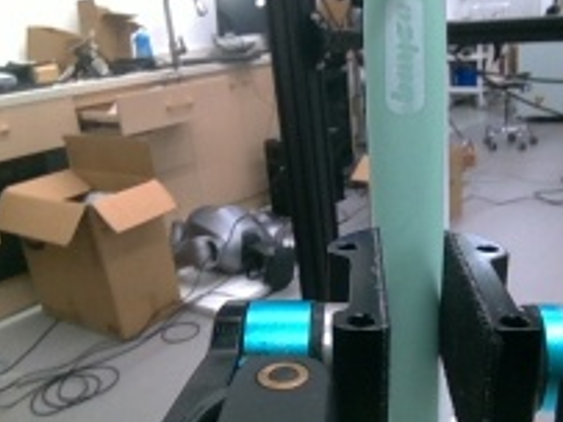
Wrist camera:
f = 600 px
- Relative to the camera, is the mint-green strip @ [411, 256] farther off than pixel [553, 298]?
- no
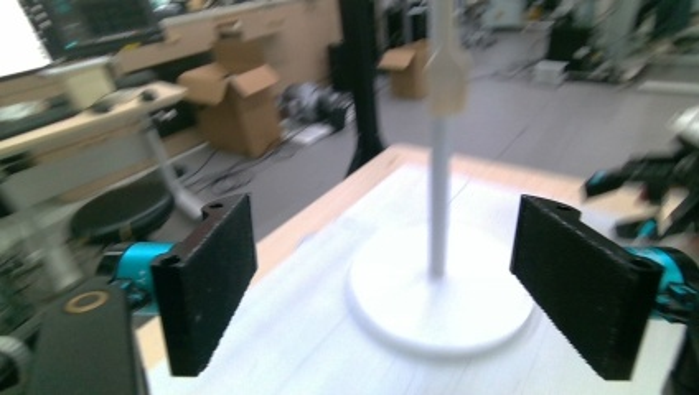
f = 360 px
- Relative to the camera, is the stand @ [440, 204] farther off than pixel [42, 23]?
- no
